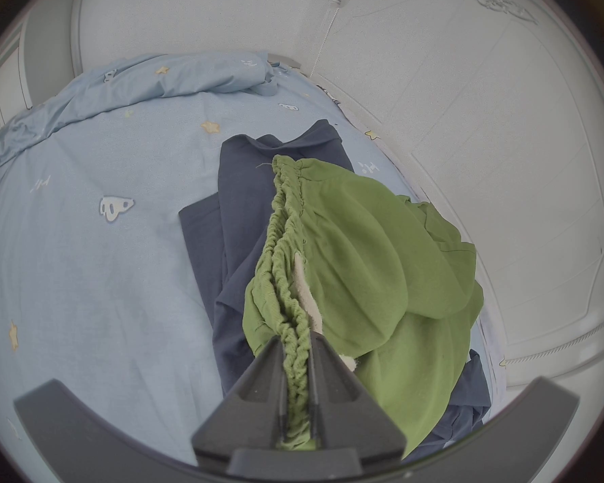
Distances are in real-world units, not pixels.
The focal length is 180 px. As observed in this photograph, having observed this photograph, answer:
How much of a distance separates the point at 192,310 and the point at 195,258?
1.87 inches

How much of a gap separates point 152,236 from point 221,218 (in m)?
0.074

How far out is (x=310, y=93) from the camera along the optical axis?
469mm

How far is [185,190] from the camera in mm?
176

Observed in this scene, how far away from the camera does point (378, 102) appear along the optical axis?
1.368 ft

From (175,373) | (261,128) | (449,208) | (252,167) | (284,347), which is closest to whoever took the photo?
(284,347)

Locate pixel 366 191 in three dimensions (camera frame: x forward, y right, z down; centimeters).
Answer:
(17.2, 6.7, -5.2)

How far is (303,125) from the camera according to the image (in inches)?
13.17

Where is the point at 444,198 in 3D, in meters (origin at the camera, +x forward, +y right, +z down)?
(0.323, 0.320, -0.096)

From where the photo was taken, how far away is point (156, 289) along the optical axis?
12.2 cm

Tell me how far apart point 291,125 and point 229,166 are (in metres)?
0.195

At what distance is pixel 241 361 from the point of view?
4.39 inches

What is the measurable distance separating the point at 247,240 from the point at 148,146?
22.6cm

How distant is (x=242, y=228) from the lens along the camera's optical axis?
0.556ft

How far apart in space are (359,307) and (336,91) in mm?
754

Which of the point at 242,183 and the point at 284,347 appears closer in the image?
the point at 284,347

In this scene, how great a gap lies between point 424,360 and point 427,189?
36.8cm

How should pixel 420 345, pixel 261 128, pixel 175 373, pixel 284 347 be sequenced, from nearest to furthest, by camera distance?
1. pixel 284 347
2. pixel 175 373
3. pixel 420 345
4. pixel 261 128

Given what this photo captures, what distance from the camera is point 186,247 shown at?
14.9 centimetres

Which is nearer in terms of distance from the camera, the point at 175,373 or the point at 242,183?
the point at 175,373

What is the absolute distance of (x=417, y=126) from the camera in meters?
0.339

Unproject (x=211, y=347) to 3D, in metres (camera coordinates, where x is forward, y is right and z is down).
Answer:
(0.119, -0.073, 0.086)

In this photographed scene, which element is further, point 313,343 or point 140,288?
point 140,288
